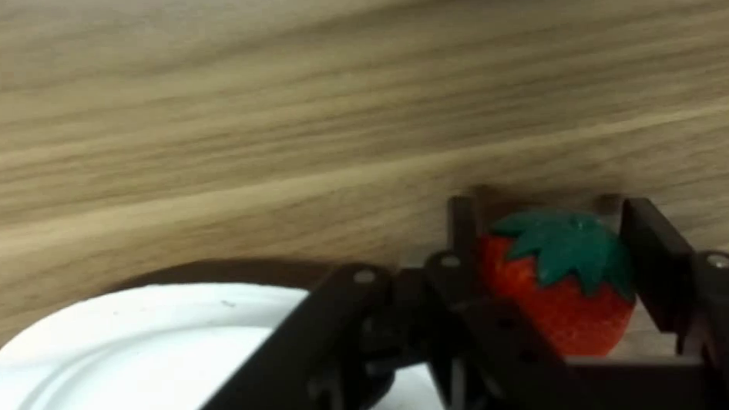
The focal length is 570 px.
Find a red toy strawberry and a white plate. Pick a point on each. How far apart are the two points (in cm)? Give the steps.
Red toy strawberry: pixel (556, 262), depth ~ 14.8 cm
White plate: pixel (122, 362), depth ~ 20.0 cm
Offset across the image ~ 15.0 cm
Depth offset = 20.0 - 14.8 = 5.2 cm
Distance = sqrt(offset across the image**2 + depth offset**2) = sqrt(15.0**2 + 5.2**2) = 15.9 cm
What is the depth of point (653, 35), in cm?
16.0
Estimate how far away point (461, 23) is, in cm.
15.9
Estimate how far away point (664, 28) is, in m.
0.159
